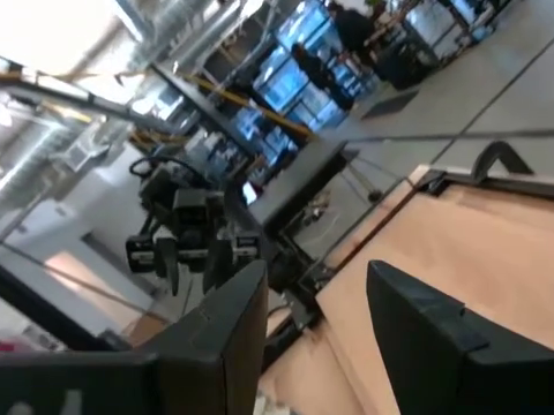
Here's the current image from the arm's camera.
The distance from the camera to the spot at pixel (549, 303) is 24.5 cm.
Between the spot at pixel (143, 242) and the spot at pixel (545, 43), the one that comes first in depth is the spot at pixel (143, 242).
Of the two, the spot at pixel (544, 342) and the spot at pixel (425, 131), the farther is the spot at pixel (425, 131).
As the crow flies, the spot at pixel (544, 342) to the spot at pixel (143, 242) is 45.1 cm.
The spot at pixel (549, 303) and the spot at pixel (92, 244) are 513.1 cm apart.
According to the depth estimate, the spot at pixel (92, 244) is 471.4 cm from the camera.
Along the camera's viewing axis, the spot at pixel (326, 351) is 66.3 cm out.
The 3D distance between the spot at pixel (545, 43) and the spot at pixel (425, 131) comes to 111.0 cm.
